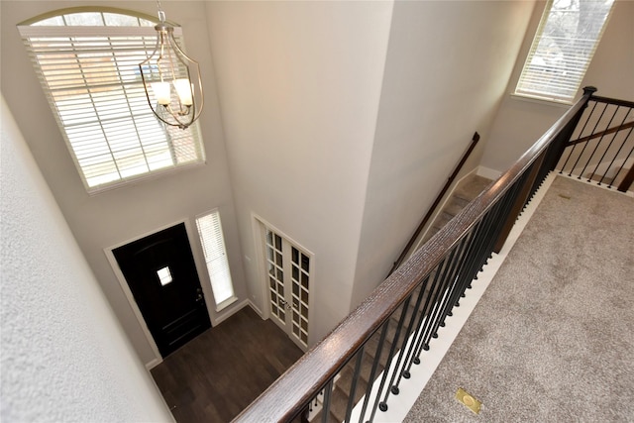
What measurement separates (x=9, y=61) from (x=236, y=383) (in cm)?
432

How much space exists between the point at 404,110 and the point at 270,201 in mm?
1950

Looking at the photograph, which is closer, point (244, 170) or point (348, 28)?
point (348, 28)

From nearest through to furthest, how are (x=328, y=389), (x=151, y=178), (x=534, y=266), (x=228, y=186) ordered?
(x=328, y=389) → (x=534, y=266) → (x=151, y=178) → (x=228, y=186)

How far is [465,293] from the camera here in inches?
77.5

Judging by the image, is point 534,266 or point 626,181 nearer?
point 534,266

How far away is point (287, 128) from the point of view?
3146 millimetres

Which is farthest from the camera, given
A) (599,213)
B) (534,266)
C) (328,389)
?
(599,213)

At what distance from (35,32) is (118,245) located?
7.30ft

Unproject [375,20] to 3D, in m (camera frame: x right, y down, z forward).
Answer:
(0.40, -1.31, 2.12)

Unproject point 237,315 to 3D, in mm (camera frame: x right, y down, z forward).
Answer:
(-1391, 1814, 5395)

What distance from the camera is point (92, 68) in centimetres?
294

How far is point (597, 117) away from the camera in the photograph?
15.0ft

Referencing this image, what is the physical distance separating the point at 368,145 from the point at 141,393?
2140 mm

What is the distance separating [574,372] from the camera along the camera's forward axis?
5.15ft

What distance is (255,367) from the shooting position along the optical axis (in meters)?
4.56

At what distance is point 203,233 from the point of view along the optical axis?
4570mm

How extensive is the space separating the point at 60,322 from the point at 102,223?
142 inches

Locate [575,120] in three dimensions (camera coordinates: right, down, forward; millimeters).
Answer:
(2861, -1010, 3430)

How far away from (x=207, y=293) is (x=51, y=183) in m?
2.61

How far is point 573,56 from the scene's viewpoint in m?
4.50

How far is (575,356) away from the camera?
1.65 meters

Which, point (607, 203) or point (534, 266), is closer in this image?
point (534, 266)
